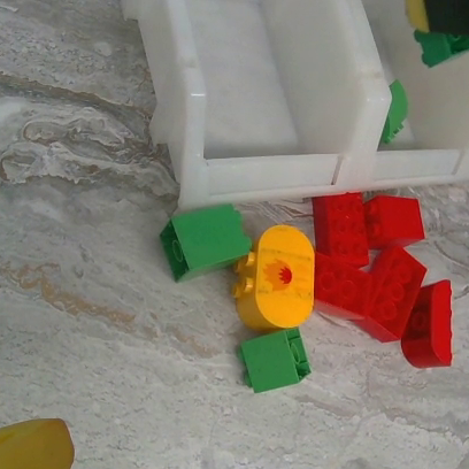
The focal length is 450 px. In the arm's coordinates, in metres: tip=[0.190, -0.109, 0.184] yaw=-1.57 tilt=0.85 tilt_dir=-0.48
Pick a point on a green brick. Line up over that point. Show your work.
Green brick: pixel (204, 241)
Going straight down, the gripper lands at: (143, 421)
Gap right in the picture ≈ 0.019 m
Gap up in the picture ≈ 0.096 m
Picture right, in the arm's axes = (cos(yaw), sin(yaw)) = (cos(-1.57), sin(-1.57)) = (0.001, -1.000)
Picture up, in the arm's axes = (-sin(yaw), cos(yaw)) = (1.000, 0.001)
Move = gap right * picture right + gap up * picture up = 0.019 * (0.001, -1.000) + 0.096 * (1.000, 0.001) = (0.096, -0.019) m
Goal = tip + move = (0.190, -0.109) + (0.096, -0.019) = (0.286, -0.128) m
Distance to move = sqrt(0.096^2 + (-0.019)^2) = 0.098 m
Lined up before moving (within 0.02 m)? 0.098 >= 0.02, so no
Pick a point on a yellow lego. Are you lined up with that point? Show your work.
Yellow lego: pixel (275, 287)
Going straight down, the gripper lands at: (143, 421)
Gap right in the picture ≈ 0.064 m
Gap up in the picture ≈ 0.075 m
Picture right, in the arm's axes = (cos(yaw), sin(yaw)) = (cos(-1.57), sin(-1.57)) = (0.001, -1.000)
Picture up, in the arm's axes = (-sin(yaw), cos(yaw)) = (1.000, 0.001)
Move = gap right * picture right + gap up * picture up = 0.064 * (0.001, -1.000) + 0.075 * (1.000, 0.001) = (0.075, -0.064) m
Goal = tip + move = (0.190, -0.109) + (0.075, -0.064) = (0.265, -0.173) m
Distance to move = sqrt(0.075^2 + (-0.064)^2) = 0.099 m
Lined up (within 0.02 m)? 0.099 >= 0.02, so no
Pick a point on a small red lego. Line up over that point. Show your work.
Small red lego: pixel (428, 336)
Going straight down, the gripper lands at: (143, 421)
Gap right in the picture ≈ 0.184 m
Gap up in the picture ≈ 0.056 m
Picture right, in the arm's axes = (cos(yaw), sin(yaw)) = (cos(-1.57), sin(-1.57)) = (0.001, -1.000)
Picture up, in the arm's axes = (-sin(yaw), cos(yaw)) = (1.000, 0.001)
Move = gap right * picture right + gap up * picture up = 0.184 * (0.001, -1.000) + 0.056 * (1.000, 0.001) = (0.056, -0.184) m
Goal = tip + move = (0.190, -0.109) + (0.056, -0.184) = (0.246, -0.293) m
Distance to move = sqrt(0.056^2 + (-0.184)^2) = 0.192 m
Lined up before moving (within 0.02 m)? 0.192 >= 0.02, so no
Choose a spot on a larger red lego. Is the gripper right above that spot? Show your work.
Larger red lego: pixel (398, 273)
Going straight down, the gripper lands at: (143, 421)
Gap right in the picture ≈ 0.165 m
Gap up in the picture ≈ 0.100 m
Picture right, in the arm's axes = (cos(yaw), sin(yaw)) = (cos(-1.57), sin(-1.57)) = (0.001, -1.000)
Picture up, in the arm's axes = (-sin(yaw), cos(yaw)) = (1.000, 0.001)
Move = gap right * picture right + gap up * picture up = 0.165 * (0.001, -1.000) + 0.100 * (1.000, 0.001) = (0.100, -0.165) m
Goal = tip + move = (0.190, -0.109) + (0.100, -0.165) = (0.290, -0.274) m
Distance to move = sqrt(0.100^2 + (-0.165)^2) = 0.193 m
Lined up (within 0.02 m)? 0.193 >= 0.02, so no
